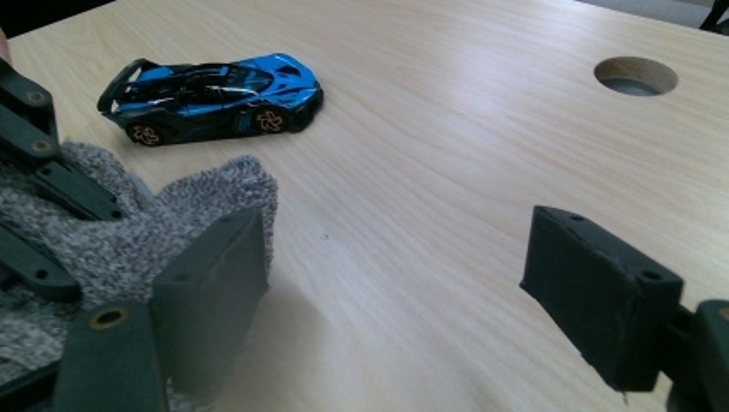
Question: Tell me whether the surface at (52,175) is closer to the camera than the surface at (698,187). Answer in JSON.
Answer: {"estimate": true}

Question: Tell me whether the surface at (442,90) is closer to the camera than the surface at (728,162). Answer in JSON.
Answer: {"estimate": false}

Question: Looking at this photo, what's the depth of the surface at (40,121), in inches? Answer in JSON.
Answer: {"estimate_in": 5.7}

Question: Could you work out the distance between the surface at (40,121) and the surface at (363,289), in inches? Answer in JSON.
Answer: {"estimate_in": 5.9}

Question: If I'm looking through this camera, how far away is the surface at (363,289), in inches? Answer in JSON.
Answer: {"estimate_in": 6.9}

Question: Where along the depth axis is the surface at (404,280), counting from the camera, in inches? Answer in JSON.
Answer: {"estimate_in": 6.9}

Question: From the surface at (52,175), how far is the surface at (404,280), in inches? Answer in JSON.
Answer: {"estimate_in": 5.7}

